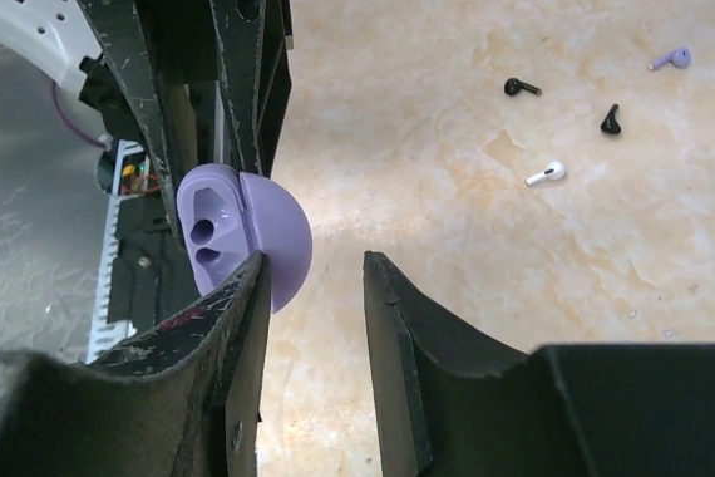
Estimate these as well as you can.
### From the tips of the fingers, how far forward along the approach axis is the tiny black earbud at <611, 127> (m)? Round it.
0.23 m.

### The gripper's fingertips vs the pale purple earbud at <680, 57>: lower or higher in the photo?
Lower.

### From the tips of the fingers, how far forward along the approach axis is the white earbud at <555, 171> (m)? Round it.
0.19 m.

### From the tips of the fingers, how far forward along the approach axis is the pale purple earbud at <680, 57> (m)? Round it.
0.29 m.

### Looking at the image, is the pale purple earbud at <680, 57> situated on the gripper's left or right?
Right.

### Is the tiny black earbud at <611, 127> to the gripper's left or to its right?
Right.

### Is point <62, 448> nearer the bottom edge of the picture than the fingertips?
Yes.

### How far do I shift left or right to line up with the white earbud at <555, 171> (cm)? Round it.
19 cm to the right.

